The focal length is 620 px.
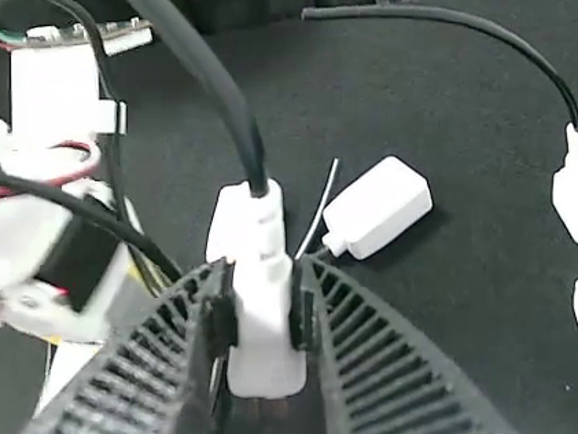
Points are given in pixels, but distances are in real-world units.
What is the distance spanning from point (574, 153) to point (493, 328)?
79mm

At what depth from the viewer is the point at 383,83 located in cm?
37.2

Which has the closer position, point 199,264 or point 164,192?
point 199,264

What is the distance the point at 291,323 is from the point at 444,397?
4.2 centimetres

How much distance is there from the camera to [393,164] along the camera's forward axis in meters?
0.303

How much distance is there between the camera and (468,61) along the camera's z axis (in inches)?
14.17

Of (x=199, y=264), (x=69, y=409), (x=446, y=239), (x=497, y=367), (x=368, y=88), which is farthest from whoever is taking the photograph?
(x=368, y=88)

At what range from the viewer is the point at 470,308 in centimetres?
26.7

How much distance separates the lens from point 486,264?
27.8 centimetres

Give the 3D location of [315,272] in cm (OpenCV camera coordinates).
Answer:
(0.5, 1.1, 12.7)

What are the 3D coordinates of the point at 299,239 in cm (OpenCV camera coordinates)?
(0.6, 1.2, 32.0)

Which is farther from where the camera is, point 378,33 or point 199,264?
point 378,33

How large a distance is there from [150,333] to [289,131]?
27.8 centimetres

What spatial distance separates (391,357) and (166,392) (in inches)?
1.38

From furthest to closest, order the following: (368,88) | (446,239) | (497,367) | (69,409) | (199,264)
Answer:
(368,88), (199,264), (446,239), (497,367), (69,409)

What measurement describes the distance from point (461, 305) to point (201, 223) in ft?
0.497

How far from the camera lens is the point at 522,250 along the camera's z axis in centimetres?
27.5

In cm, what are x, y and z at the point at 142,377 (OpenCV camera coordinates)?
(-2.2, 2.4, 9.4)

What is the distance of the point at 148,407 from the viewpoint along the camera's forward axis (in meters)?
0.089

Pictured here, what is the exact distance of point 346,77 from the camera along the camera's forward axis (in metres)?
0.386

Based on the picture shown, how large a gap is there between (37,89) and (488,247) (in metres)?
0.197

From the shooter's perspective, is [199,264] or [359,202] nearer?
[359,202]

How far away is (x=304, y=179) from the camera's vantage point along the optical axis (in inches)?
13.58
